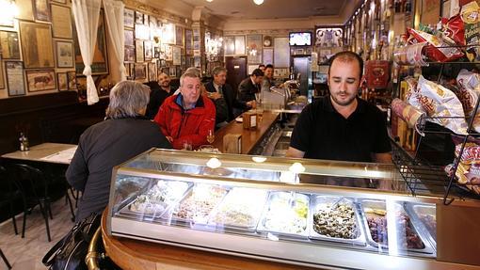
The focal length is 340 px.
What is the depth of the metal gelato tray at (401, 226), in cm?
128.3
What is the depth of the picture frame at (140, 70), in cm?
787.5
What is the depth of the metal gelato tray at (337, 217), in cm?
140.2
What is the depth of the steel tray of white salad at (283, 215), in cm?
145.5
